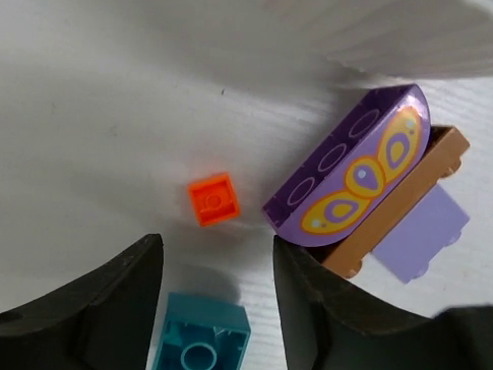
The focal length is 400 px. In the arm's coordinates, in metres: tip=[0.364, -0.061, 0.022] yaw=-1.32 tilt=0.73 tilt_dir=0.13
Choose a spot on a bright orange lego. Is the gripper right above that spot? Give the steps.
Bright orange lego: pixel (214, 203)
Going straight down, the gripper lands at: (213, 236)
Gap right in the picture ≈ 0.001 m
Gap up in the picture ≈ 0.014 m
Picture right, in the arm's axes = (cos(yaw), sin(yaw)) = (cos(-1.32), sin(-1.32)) = (0.248, -0.969)
Picture up, in the arm's axes = (-sin(yaw), cos(yaw)) = (0.969, 0.248)
Move = gap right × picture right + gap up × picture up = 0.001 × (0.248, -0.969) + 0.014 × (0.969, 0.248) = (0.014, 0.003) m
Target = tip + move = (0.364, -0.061) + (0.014, 0.003) = (0.378, -0.058) m
Distance to move = √(0.014² + 0.003²) = 0.014 m
Lined up (within 0.02 m)? 0.014 < 0.02, so yes
